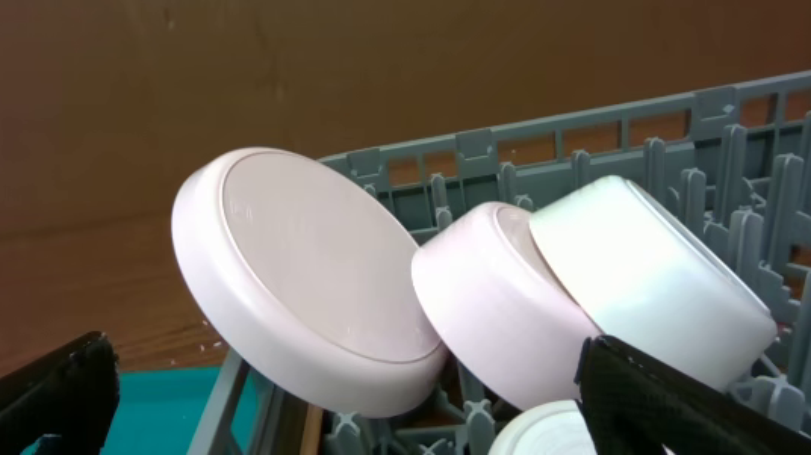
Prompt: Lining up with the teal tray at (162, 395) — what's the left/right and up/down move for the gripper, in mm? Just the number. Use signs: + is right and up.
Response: -137, -219

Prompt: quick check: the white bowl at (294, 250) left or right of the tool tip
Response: left

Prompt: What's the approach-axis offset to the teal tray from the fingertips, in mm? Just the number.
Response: 186

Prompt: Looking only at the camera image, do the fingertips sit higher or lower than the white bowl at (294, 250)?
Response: lower

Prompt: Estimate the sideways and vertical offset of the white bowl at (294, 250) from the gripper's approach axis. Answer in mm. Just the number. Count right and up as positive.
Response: -29, -66

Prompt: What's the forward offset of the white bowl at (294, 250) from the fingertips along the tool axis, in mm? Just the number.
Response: 144

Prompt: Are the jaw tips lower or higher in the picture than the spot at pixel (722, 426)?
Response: higher

